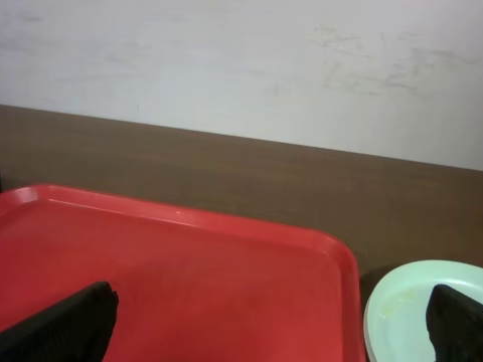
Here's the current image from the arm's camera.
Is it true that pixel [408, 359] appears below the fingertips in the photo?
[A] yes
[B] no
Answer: A
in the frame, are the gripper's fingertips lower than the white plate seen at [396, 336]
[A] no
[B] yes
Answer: A
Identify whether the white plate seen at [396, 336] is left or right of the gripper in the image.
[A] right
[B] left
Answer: A
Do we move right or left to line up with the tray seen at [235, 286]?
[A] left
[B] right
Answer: A
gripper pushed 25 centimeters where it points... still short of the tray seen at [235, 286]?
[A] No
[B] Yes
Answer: A
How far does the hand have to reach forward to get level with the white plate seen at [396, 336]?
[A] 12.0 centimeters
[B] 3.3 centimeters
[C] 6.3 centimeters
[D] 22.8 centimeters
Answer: A
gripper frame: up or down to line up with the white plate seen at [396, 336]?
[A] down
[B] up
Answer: A
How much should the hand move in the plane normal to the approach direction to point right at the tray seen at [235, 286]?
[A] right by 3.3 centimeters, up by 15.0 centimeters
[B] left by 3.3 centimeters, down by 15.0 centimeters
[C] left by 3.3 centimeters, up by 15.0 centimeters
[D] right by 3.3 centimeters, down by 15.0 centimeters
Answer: B
